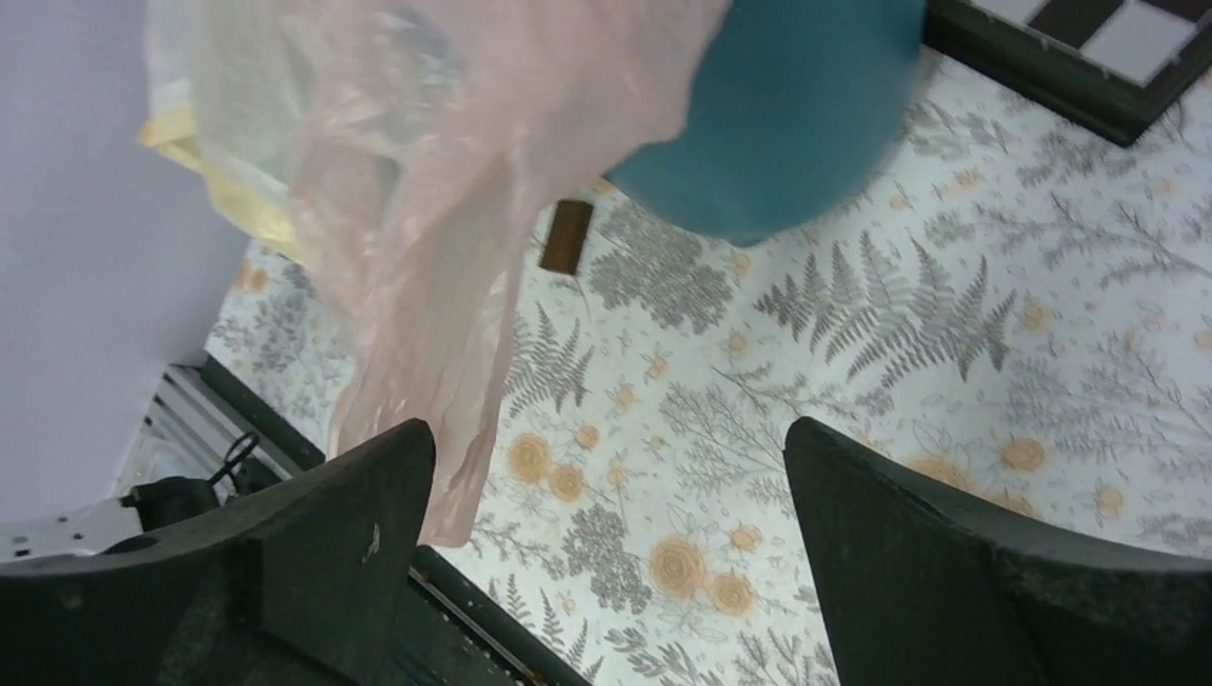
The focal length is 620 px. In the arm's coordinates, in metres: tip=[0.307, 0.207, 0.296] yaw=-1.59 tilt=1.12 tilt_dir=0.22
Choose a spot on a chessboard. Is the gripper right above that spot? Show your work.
Chessboard: at (1104, 57)
Going straight down, the gripper lands at: (812, 452)
Error right in the image ≈ 0.174 m
Error up in the image ≈ 0.208 m
Image right, in the arm's axes = (cos(yaw), sin(yaw)) = (cos(-1.59), sin(-1.59)) = (-0.019, -1.000)
Image up, in the arm's axes = (-sin(yaw), cos(yaw)) = (1.000, -0.019)
Move = error right × image right + error up × image up = 0.174 × (-0.019, -1.000) + 0.208 × (1.000, -0.019) = (0.205, -0.178) m
Goal = tip + move = (0.307, 0.207) + (0.205, -0.178) = (0.512, 0.029) m
Distance to move = √(0.205² + (-0.178)²) = 0.271 m
Lined up (within 0.02 m)? 0.271 ≥ 0.02, so no
